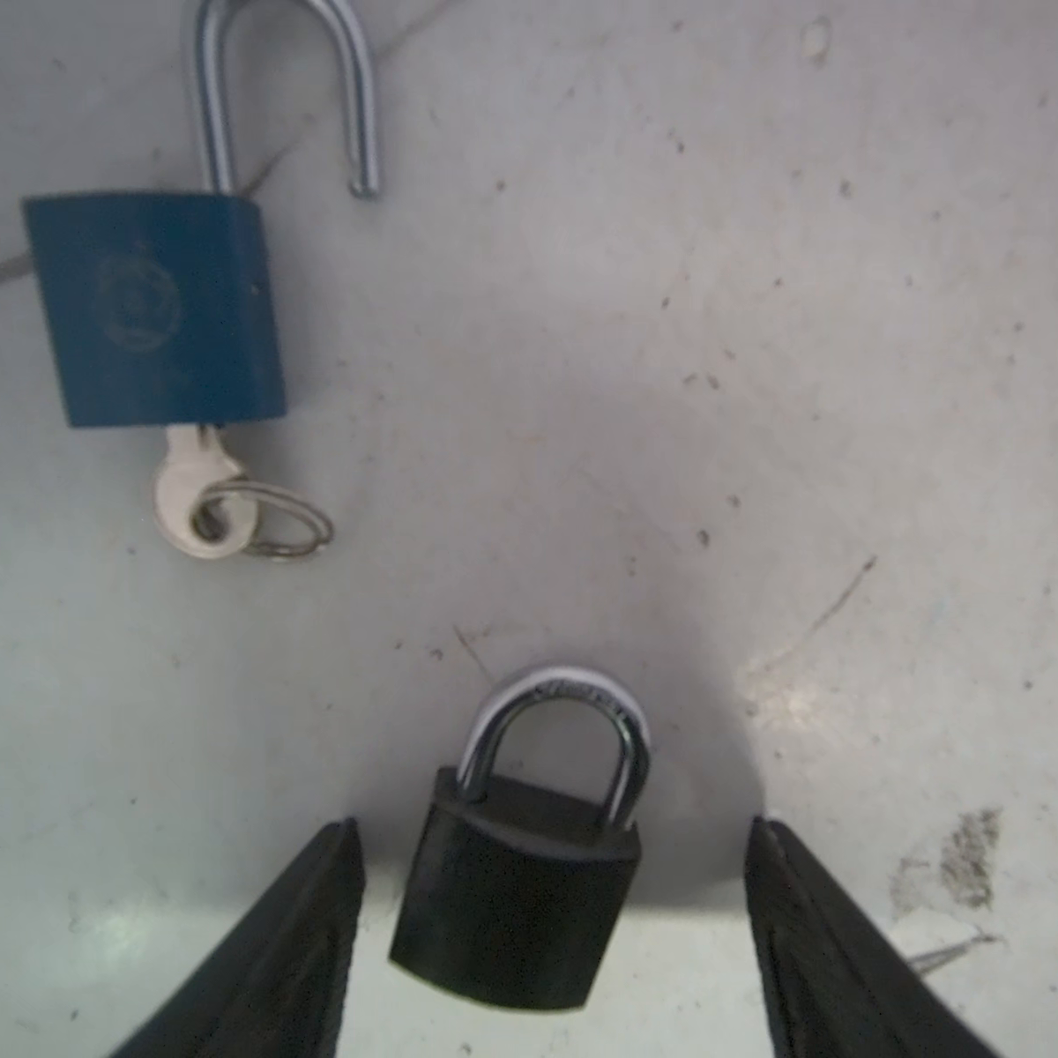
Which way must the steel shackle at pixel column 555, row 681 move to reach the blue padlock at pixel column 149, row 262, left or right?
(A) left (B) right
A
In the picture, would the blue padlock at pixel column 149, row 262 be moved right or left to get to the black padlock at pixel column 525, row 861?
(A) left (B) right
B
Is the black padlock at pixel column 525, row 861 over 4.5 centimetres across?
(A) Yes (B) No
B
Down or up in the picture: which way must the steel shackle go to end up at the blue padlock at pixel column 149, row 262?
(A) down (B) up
B
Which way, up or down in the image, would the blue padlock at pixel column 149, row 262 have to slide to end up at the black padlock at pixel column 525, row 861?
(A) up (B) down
B
